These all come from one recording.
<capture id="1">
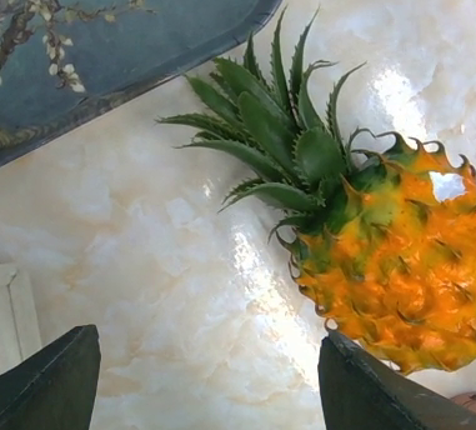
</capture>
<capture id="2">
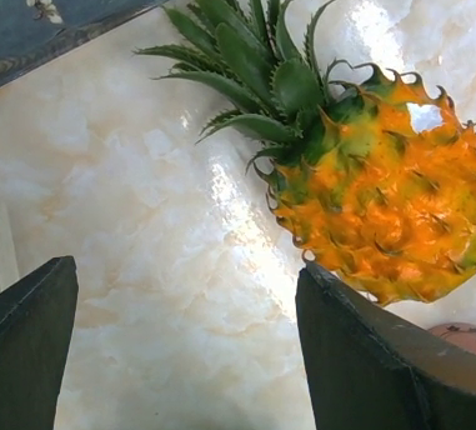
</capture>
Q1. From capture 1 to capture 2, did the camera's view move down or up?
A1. down

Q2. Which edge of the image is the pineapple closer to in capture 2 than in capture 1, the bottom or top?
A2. top

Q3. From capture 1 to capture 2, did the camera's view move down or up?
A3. down

